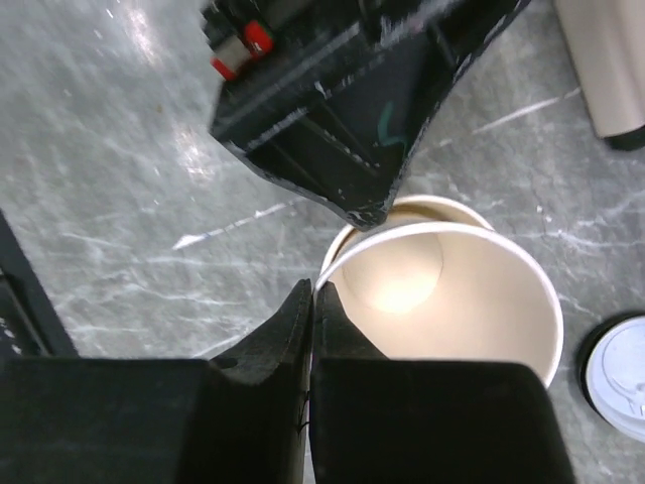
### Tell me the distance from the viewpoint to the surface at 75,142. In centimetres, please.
27.3

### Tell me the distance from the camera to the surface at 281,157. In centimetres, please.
12.6

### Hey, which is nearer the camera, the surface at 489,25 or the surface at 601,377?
surface at 489,25

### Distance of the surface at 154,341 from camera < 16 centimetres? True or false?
False.

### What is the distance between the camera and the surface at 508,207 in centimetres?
28.5

